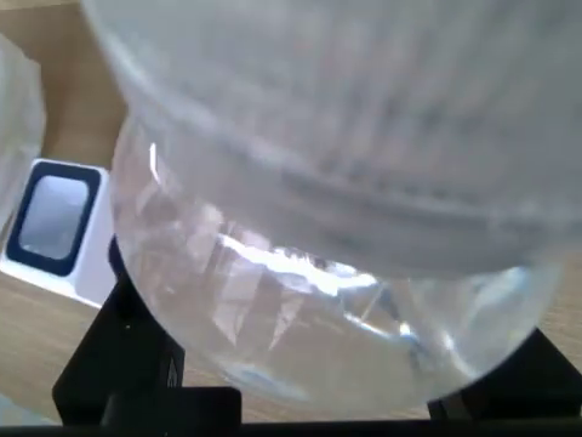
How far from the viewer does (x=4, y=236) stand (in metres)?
0.398

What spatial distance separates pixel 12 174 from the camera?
0.397 meters

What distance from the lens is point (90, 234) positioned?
1.033 ft

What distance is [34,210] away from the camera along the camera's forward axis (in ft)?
1.110
